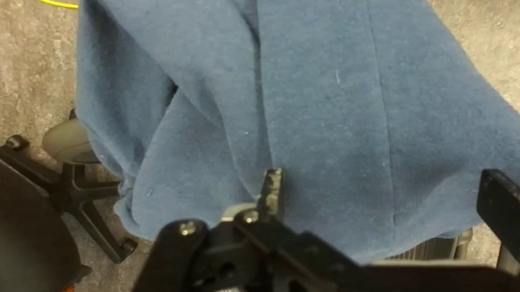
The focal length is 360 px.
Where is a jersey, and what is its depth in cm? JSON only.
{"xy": [328, 79], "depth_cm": 15.8}
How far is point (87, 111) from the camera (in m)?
0.211
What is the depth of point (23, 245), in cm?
78.8
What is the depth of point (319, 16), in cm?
16.0
